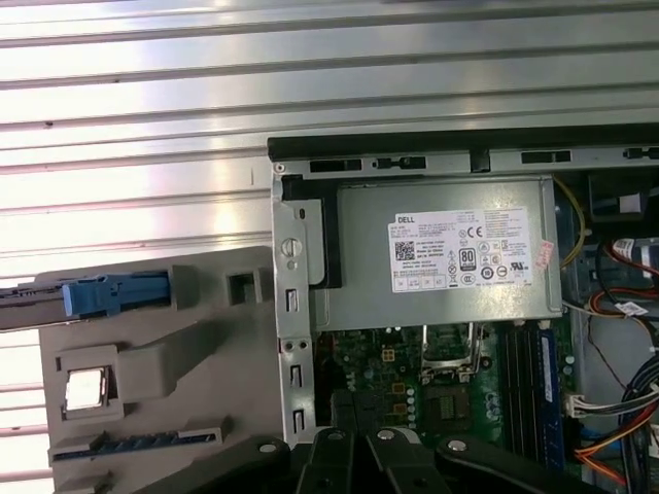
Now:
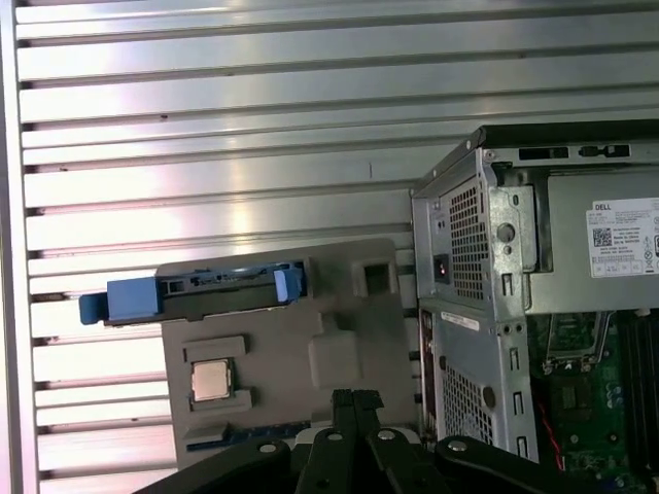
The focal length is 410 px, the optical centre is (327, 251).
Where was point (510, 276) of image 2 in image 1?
[294, 292]
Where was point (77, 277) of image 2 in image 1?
out of view
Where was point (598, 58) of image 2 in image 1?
[487, 63]
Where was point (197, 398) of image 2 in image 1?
[69, 407]
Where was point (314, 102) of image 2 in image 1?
[197, 109]
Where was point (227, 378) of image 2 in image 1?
[100, 386]
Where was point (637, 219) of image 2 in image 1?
[442, 232]
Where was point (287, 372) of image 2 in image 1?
hidden
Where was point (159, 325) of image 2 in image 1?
[37, 334]
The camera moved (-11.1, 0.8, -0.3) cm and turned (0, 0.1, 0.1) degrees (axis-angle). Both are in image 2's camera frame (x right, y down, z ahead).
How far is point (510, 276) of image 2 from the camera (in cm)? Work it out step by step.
In image 1: (294, 292)
Lens distortion: small
With the camera's turn undone = (294, 292) rotated by (0, -0.1, -0.1) degrees = (293, 292)
Parallax in x = 293 - 510 = -217 px
Pixels from centre = 293 - 327 = -34 px
Depth = (focal length × move right - pixels from centre × move ahead) / parallax = (410 × (-11.1) - (-34) × (-0.3)) / (-217) = (-4551 - 10.2) / (-217) = -4561.2 / (-217) = 21.0 cm
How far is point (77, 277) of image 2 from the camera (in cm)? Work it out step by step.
In image 1: out of view, so can't triangulate
Estimated depth ≈ 37.4 cm
